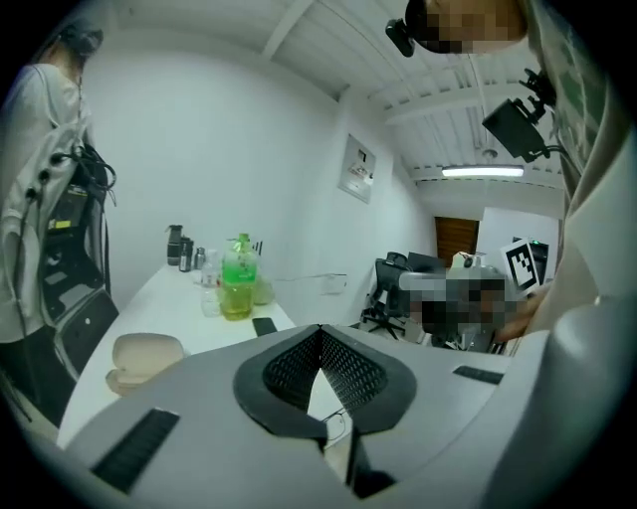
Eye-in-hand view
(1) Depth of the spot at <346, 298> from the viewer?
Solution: About 1.673 m from the camera.
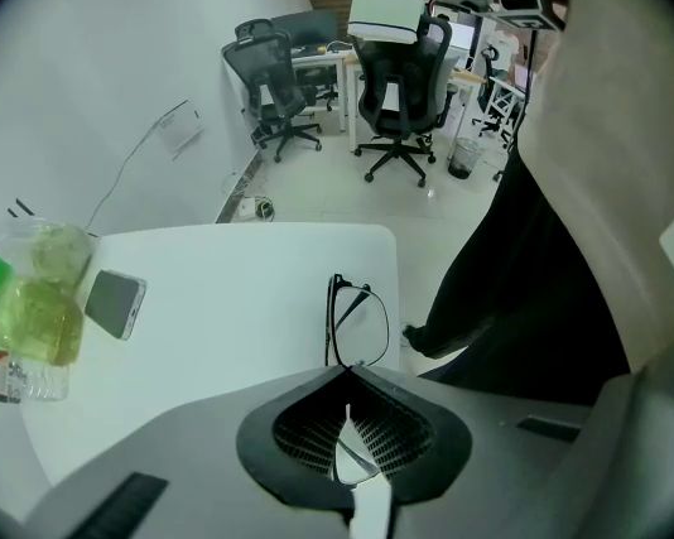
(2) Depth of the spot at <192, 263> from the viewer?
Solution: About 0.184 m from the camera.
